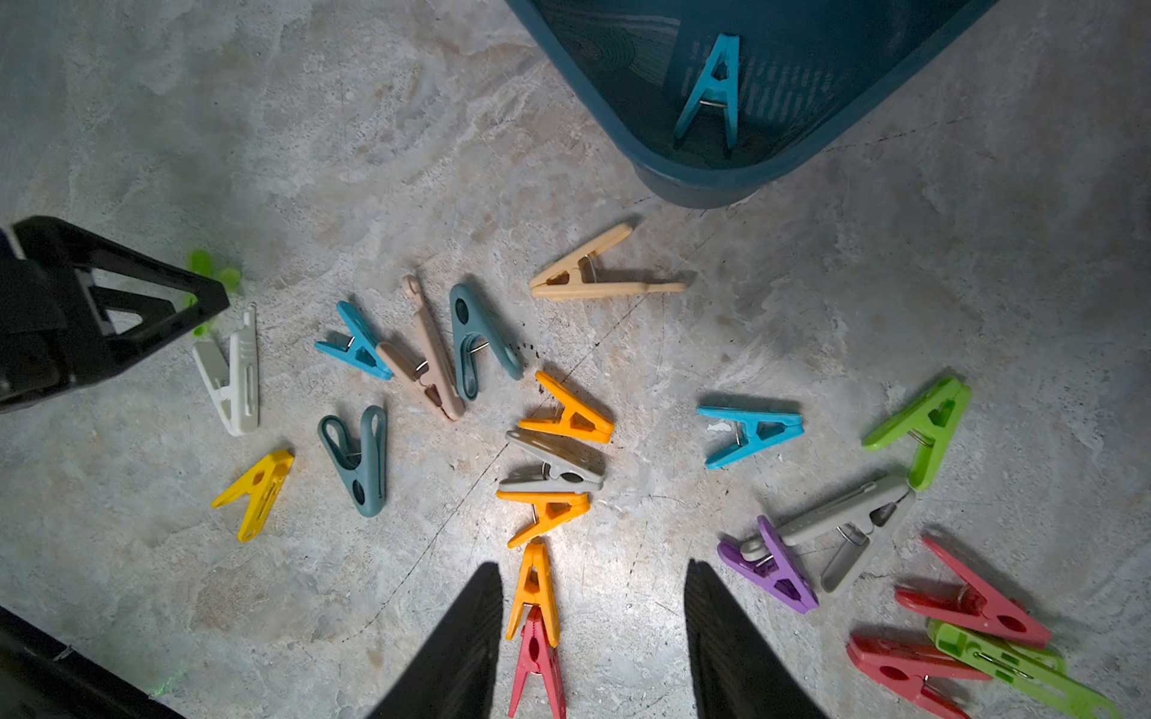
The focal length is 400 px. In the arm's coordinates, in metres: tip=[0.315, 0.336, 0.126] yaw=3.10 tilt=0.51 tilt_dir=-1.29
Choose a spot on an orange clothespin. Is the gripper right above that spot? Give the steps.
Orange clothespin: at (577, 413)
Going straight down, the gripper lands at: (622, 463)
Error right in the image ≈ -0.022 m
Error up in the image ≈ 0.025 m
Image right, in the arm's axes = (cos(yaw), sin(yaw)) = (cos(3.10), sin(3.10)) = (-0.999, 0.042)
Image up, in the arm's axes = (-sin(yaw), cos(yaw)) = (-0.042, -0.999)
Move = error right * image right + error up * image up = -0.022 * (-0.999, 0.042) + 0.025 * (-0.042, -0.999) = (0.021, -0.026) m
New position = tip + move = (0.315, 0.336) + (0.021, -0.026) = (0.336, 0.310) m
Distance to move = sqrt(0.021^2 + (-0.026)^2) = 0.033 m
Lined up (within 0.02 m)? 0.033 >= 0.02, so no
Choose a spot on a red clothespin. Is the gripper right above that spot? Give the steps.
Red clothespin: at (981, 610)
Going straight down, the gripper lands at: (622, 463)
Error right in the image ≈ 0.157 m
Error up in the image ≈ -0.052 m
Image right, in the arm's axes = (cos(yaw), sin(yaw)) = (cos(3.10), sin(3.10)) = (-0.999, 0.042)
Image up, in the arm's axes = (-sin(yaw), cos(yaw)) = (-0.042, -0.999)
Move = error right * image right + error up * image up = 0.157 * (-0.999, 0.042) + (-0.052) * (-0.042, -0.999) = (-0.155, 0.059) m
New position = tip + move = (0.315, 0.336) + (-0.155, 0.059) = (0.160, 0.395) m
Distance to move = sqrt((-0.155)^2 + 0.059^2) = 0.166 m
Lined up (within 0.02 m)? 0.166 >= 0.02, so no
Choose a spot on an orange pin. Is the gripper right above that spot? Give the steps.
Orange pin: at (533, 590)
Going straight down, the gripper lands at: (622, 463)
Error right in the image ≈ -0.046 m
Error up in the image ≈ -0.064 m
Image right, in the arm's axes = (cos(yaw), sin(yaw)) = (cos(3.10), sin(3.10)) = (-0.999, 0.042)
Image up, in the arm's axes = (-sin(yaw), cos(yaw)) = (-0.042, -0.999)
Move = error right * image right + error up * image up = -0.046 * (-0.999, 0.042) + (-0.064) * (-0.042, -0.999) = (0.049, 0.062) m
New position = tip + move = (0.315, 0.336) + (0.049, 0.062) = (0.364, 0.398) m
Distance to move = sqrt(0.049^2 + 0.062^2) = 0.079 m
Lined up (within 0.02 m)? 0.079 >= 0.02, so no
